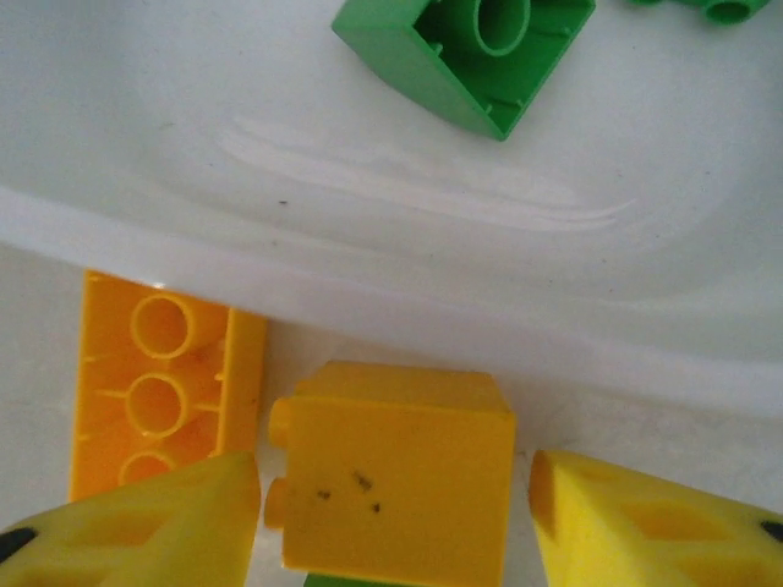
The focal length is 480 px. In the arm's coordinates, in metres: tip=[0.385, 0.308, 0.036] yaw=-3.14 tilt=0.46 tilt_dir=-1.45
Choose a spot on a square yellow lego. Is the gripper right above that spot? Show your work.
Square yellow lego: pixel (389, 483)
Going straight down, the gripper lands at: (393, 476)
Error right in the picture ≈ 0.000 m
Error up in the picture ≈ 0.003 m
Picture right, in the arm's axes = (cos(yaw), sin(yaw)) = (cos(-3.14), sin(-3.14)) = (-1.000, -0.002)
Picture up, in the arm's axes = (-sin(yaw), cos(yaw)) = (0.002, -1.000)
Move = error right × picture right + error up × picture up = 0.000 × (-1.000, -0.002) + 0.003 × (0.002, -1.000) = (0.000, -0.003) m
Goal = tip + move = (0.385, 0.308) + (0.000, -0.003) = (0.385, 0.305) m
Length of the move = √(0.000² + (-0.003)²) = 0.003 m
Lined up (within 0.02 m)? 0.003 < 0.02, so yes
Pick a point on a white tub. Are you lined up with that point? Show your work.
White tub: pixel (428, 245)
Going straight down, the gripper lands at: (393, 476)
Error right in the picture ≈ 0.007 m
Error up in the picture ≈ 0.046 m
Picture right, in the arm's axes = (cos(yaw), sin(yaw)) = (cos(-3.14), sin(-3.14)) = (-1.000, -0.002)
Picture up, in the arm's axes = (-sin(yaw), cos(yaw)) = (0.002, -1.000)
Move = error right × picture right + error up × picture up = 0.007 × (-1.000, -0.002) + 0.046 × (0.002, -1.000) = (-0.007, -0.046) m
Goal = tip + move = (0.385, 0.308) + (-0.007, -0.046) = (0.378, 0.262) m
Length of the move = √((-0.007)² + (-0.046)²) = 0.047 m
Lined up (within 0.02 m)? 0.047 ≥ 0.02, so no
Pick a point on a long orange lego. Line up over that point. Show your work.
Long orange lego: pixel (153, 385)
Going straight down, the gripper lands at: (393, 476)
Error right in the picture ≈ -0.048 m
Error up in the picture ≈ 0.017 m
Picture right, in the arm's axes = (cos(yaw), sin(yaw)) = (cos(-3.14), sin(-3.14)) = (-1.000, -0.002)
Picture up, in the arm's axes = (-sin(yaw), cos(yaw)) = (0.002, -1.000)
Move = error right × picture right + error up × picture up = -0.048 × (-1.000, -0.002) + 0.017 × (0.002, -1.000) = (0.048, -0.017) m
Goal = tip + move = (0.385, 0.308) + (0.048, -0.017) = (0.433, 0.291) m
Length of the move = √(0.048² + (-0.017)²) = 0.051 m
Lined up before the move (within 0.02 m)? 0.051 ≥ 0.02, so no
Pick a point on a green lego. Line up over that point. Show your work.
Green lego: pixel (471, 55)
Going straight down, the gripper lands at: (393, 476)
Error right in the picture ≈ 0.015 m
Error up in the picture ≈ 0.080 m
Picture right, in the arm's axes = (cos(yaw), sin(yaw)) = (cos(-3.14), sin(-3.14)) = (-1.000, -0.002)
Picture up, in the arm's axes = (-sin(yaw), cos(yaw)) = (0.002, -1.000)
Move = error right × picture right + error up × picture up = 0.015 × (-1.000, -0.002) + 0.080 × (0.002, -1.000) = (-0.015, -0.080) m
Goal = tip + move = (0.385, 0.308) + (-0.015, -0.080) = (0.370, 0.228) m
Length of the move = √((-0.015)² + (-0.080)²) = 0.081 m
Lined up before the move (within 0.02 m)? 0.081 ≥ 0.02, so no
